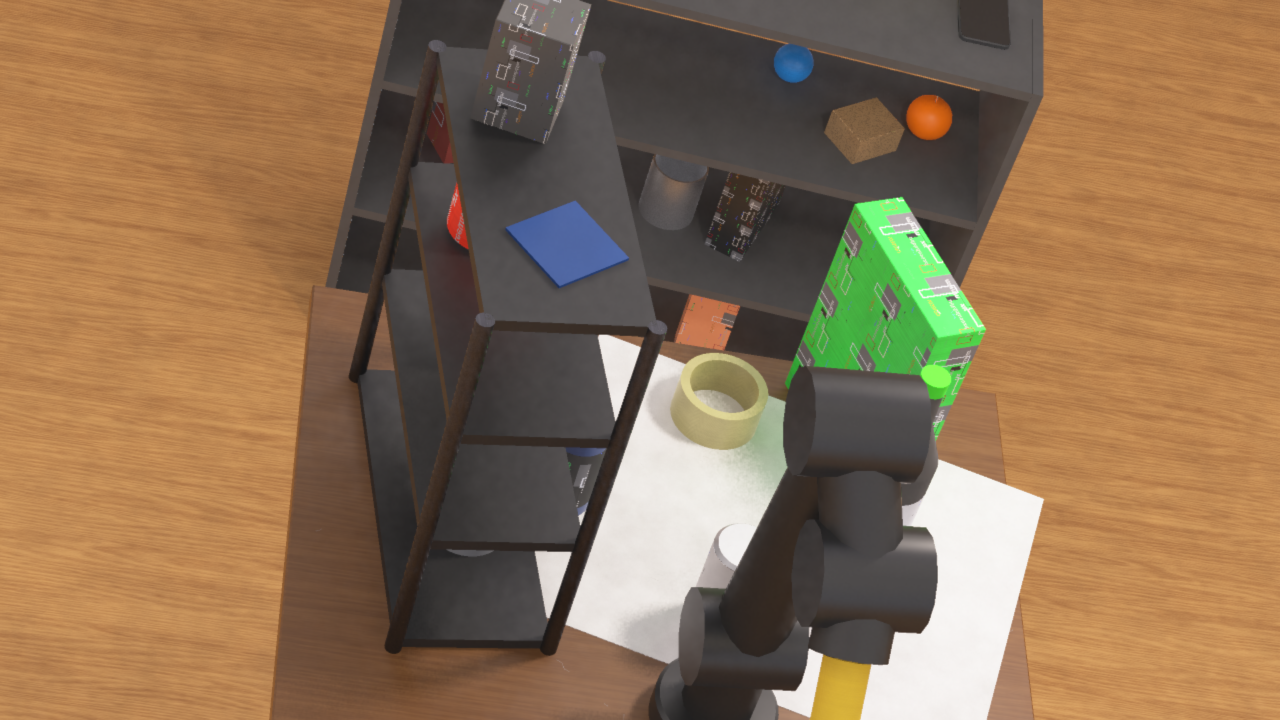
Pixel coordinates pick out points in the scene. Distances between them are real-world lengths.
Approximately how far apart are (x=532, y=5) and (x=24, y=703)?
160.2 centimetres

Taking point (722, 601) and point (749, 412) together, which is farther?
point (749, 412)

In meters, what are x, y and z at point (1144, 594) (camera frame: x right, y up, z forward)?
(0.754, -0.350, 4.596)

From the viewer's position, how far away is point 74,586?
414.5 centimetres

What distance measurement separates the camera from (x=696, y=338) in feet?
15.199

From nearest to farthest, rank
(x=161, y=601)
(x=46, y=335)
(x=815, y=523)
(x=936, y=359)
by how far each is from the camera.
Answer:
(x=815, y=523)
(x=936, y=359)
(x=161, y=601)
(x=46, y=335)

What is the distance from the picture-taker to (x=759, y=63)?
14.545ft

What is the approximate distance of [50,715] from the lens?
13.101 feet

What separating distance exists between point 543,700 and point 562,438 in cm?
32.2

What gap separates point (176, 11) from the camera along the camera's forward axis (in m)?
4.986

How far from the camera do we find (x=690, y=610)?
9.590ft

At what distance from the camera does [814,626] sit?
2.653 m

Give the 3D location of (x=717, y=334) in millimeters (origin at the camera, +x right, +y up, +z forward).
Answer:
(116, 38, 4619)

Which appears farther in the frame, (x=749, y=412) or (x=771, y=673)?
(x=749, y=412)

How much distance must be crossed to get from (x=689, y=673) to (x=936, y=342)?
43.1cm

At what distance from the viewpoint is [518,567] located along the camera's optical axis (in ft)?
10.108

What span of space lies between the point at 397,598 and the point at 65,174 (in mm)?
1919
